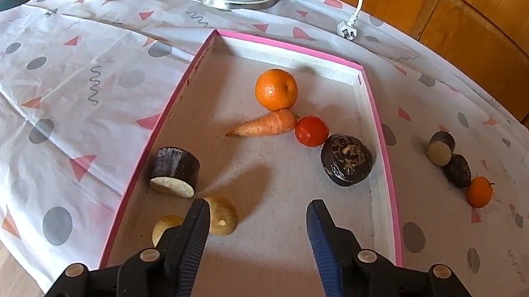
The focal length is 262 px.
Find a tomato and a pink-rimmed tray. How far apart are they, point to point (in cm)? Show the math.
Tomato: pixel (311, 131), depth ~ 21.9 cm
Pink-rimmed tray: pixel (383, 147), depth ~ 21.4 cm
Offset across the image ~ 6.7 cm
Depth offset = 21.9 - 21.4 = 0.5 cm
Total distance = sqrt(offset across the image**2 + depth offset**2) = sqrt(6.7**2 + 0.5**2) = 6.7 cm
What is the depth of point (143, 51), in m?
0.29
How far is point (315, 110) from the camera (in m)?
0.27
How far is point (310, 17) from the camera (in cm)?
42.6
